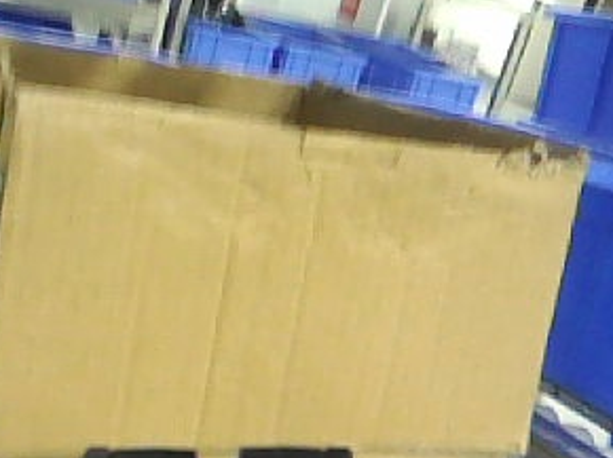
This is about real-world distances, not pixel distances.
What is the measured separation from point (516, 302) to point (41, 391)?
0.782 ft

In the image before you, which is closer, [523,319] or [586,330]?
[523,319]

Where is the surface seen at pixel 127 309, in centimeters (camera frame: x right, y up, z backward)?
(-7.8, -3.6, -45.5)

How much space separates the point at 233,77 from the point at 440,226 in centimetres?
30.9

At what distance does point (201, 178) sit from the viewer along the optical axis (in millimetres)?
452

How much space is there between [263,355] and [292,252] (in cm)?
5.3

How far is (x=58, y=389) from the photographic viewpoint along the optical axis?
1.476ft

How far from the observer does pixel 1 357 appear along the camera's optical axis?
0.432 m

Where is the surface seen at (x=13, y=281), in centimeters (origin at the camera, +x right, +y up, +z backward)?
(-12.2, -2.2, -42.6)

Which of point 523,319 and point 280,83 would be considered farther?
point 280,83

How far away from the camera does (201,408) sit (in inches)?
19.23

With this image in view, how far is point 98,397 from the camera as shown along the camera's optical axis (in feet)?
1.510

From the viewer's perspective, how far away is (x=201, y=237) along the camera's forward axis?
1.495 feet

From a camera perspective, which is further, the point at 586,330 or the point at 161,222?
the point at 586,330

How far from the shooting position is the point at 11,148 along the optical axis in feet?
1.355

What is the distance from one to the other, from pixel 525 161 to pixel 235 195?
0.154 m

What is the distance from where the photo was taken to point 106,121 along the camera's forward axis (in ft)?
1.417
